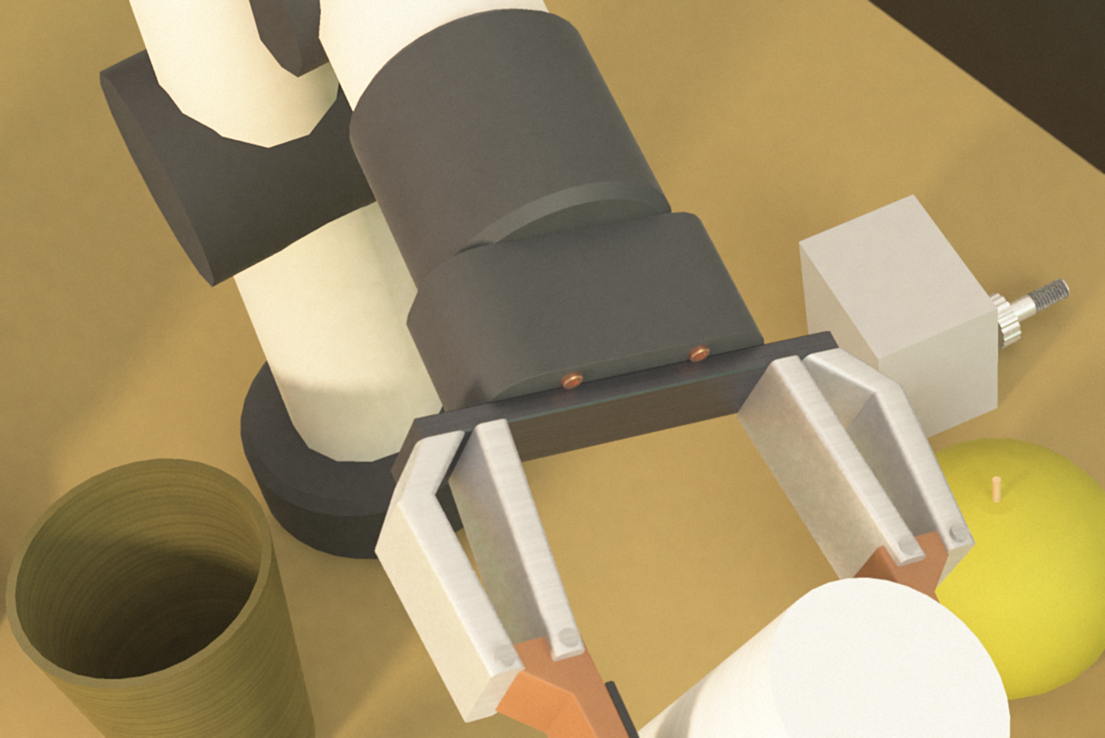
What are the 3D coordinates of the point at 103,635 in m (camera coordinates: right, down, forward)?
(-0.146, 0.087, 0.732)

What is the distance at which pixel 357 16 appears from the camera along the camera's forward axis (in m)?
0.56

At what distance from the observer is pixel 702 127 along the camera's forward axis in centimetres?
90.9

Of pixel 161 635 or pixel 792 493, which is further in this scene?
pixel 161 635

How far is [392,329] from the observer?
745 millimetres

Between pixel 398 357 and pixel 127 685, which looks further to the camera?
pixel 398 357

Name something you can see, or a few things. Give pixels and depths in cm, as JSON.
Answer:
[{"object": "bolt", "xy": [1025, 309], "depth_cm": 81.0}, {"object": "cup", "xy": [159, 603], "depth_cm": 74.5}]

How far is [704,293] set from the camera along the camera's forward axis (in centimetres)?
52.8

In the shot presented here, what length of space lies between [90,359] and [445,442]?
422 millimetres

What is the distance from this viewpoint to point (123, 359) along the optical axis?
2.884 ft

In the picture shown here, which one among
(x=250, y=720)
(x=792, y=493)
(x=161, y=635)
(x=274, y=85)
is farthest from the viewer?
(x=161, y=635)

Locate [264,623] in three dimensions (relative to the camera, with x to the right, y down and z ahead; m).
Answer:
(-0.087, 0.076, 0.676)

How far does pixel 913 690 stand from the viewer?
0.45 metres

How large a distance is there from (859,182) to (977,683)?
1.457 ft

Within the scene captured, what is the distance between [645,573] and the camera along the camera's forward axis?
780mm

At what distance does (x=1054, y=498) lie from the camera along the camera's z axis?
0.69 metres

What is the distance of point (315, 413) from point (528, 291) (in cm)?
26.7
